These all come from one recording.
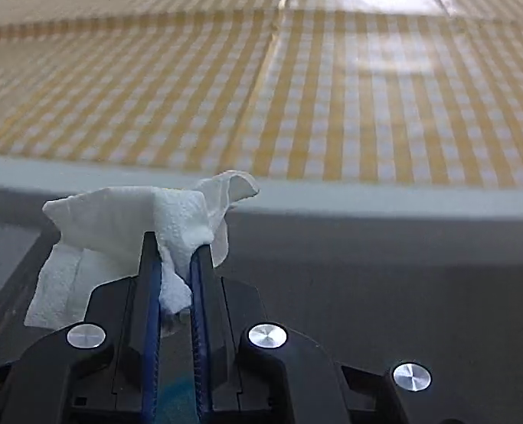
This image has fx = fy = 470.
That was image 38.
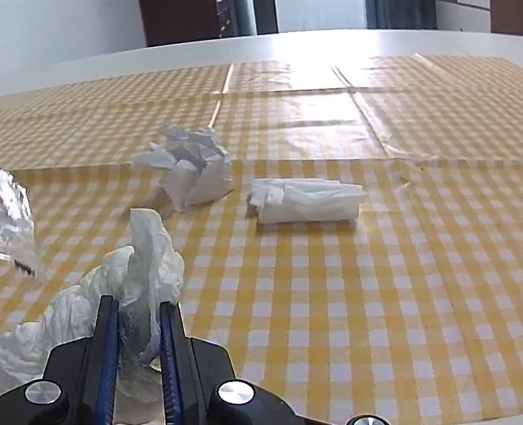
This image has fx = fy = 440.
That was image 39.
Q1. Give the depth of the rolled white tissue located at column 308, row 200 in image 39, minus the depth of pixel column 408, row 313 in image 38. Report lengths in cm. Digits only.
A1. -73

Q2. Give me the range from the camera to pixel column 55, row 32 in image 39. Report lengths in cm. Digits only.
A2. 138

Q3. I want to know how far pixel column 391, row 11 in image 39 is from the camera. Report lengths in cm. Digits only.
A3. 306

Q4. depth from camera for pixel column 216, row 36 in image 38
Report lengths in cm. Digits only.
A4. 45

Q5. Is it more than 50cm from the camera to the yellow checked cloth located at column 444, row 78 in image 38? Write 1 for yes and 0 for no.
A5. 0

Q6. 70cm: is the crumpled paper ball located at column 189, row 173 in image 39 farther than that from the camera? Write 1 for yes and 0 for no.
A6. 0

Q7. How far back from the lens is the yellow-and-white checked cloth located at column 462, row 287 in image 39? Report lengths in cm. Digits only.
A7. 25

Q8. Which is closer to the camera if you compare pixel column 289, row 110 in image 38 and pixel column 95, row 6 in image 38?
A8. pixel column 289, row 110 in image 38

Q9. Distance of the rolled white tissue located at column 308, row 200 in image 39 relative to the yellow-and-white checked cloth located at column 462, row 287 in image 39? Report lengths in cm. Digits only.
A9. 13

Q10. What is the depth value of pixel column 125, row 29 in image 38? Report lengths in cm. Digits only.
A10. 48

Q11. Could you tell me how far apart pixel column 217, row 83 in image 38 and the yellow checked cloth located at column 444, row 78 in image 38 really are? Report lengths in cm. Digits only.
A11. 19

